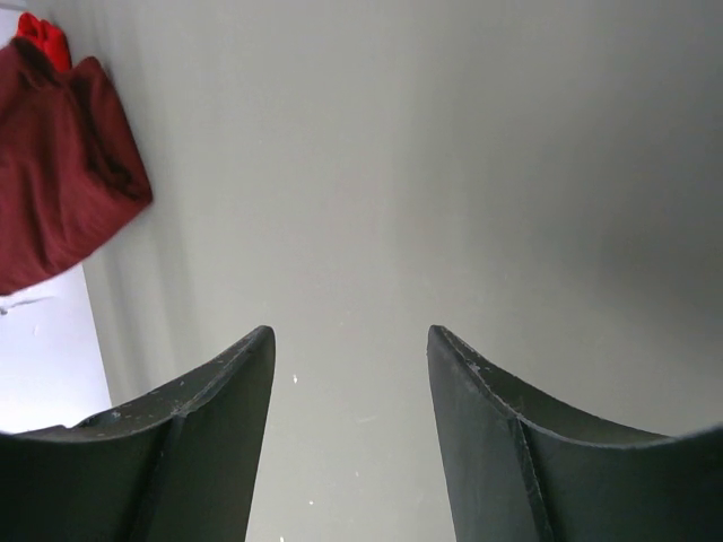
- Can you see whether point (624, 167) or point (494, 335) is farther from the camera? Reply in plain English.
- My answer is point (494, 335).
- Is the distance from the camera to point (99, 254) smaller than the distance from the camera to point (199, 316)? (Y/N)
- N
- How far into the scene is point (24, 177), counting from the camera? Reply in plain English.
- Point (24, 177) sits about 15.5 inches away.
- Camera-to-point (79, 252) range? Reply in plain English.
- It's about 17.4 inches away.
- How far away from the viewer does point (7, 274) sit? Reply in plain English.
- It's 17.3 inches away.
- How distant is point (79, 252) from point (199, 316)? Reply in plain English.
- roughly 5.7 inches
